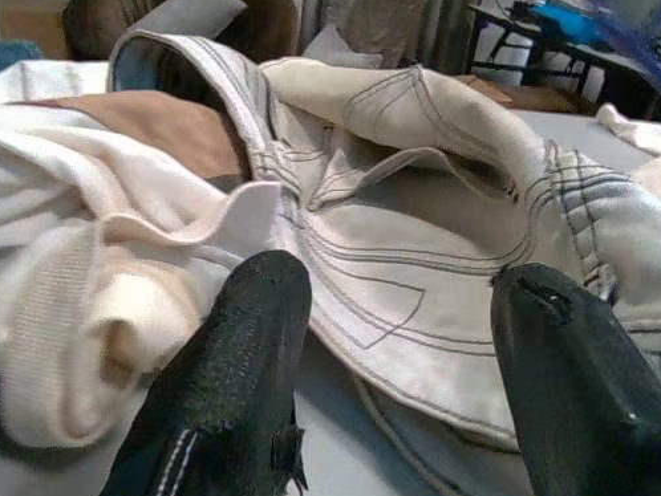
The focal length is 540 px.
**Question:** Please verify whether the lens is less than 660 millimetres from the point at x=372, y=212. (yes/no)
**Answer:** yes

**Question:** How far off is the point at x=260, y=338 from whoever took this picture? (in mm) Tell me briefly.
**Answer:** 72 millimetres or so.

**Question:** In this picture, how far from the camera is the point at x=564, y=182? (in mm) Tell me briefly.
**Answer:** 180 millimetres, roughly.

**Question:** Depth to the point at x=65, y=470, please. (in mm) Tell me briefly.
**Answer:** Maybe 174 millimetres.

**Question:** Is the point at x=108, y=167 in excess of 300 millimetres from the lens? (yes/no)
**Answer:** no

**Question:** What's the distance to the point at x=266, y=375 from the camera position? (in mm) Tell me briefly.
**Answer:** 69 millimetres, roughly.

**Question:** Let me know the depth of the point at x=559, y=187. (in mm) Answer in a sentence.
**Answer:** I'd estimate 180 millimetres.

